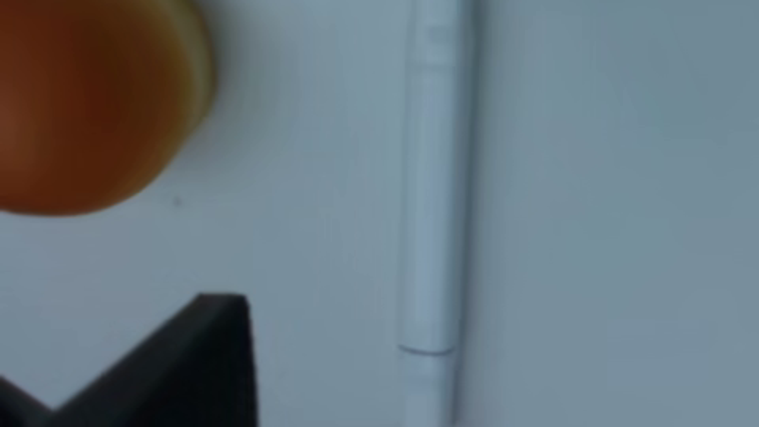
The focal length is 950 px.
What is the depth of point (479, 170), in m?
0.250
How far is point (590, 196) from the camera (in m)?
0.250
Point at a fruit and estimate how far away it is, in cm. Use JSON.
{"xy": [89, 71], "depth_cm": 20.3}
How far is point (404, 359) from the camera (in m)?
0.260
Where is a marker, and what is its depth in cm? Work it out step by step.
Pixel: (435, 188)
Edge pixels: (402, 178), (471, 182)
Size in the image = sqrt((471 - 402)^2 + (182 - 178)^2) = 69 px
True size ≈ 1.8 cm
Depth = focal length * true size / size in the image = 950 * 1.8 / 69 = 24.8 cm
